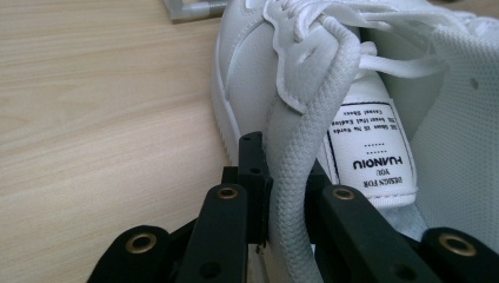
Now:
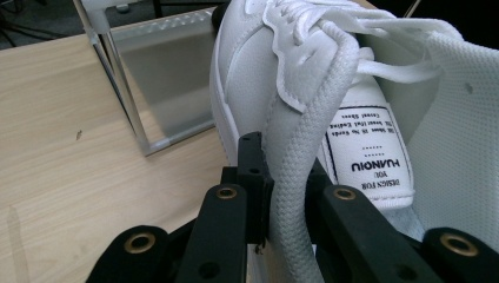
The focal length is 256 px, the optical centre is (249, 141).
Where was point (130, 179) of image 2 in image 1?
[149, 46]
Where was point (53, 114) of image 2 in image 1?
out of view
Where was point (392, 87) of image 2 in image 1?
moved
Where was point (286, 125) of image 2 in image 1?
moved
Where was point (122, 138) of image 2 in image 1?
[145, 0]
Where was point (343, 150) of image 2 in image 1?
moved
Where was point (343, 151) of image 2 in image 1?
moved
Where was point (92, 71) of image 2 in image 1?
out of view
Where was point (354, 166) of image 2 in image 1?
moved
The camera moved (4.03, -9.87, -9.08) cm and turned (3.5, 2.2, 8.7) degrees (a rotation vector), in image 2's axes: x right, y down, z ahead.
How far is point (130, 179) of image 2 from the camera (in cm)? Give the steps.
In image 1: (149, 46)
Lens distortion: small
Corrected for the turn = (149, 46) rotated by (-3.5, -2.2, -8.7) degrees = (127, 79)
Shift in y = 79 - 179 = -100 px
Pixels from centre = 79 - 141 = -62 px
Depth = (focal length · move down - pixels from centre · move ahead) / shift = (256 · (-9.87) - (-62) · (-9.08)) / (-100) = (-2526.72 - 562.96) / (-100) = -3089.68 / (-100) = 30.9 cm
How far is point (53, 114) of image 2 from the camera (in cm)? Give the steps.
In image 1: out of view, so can't triangulate
Estimated depth ≈ 34.5 cm
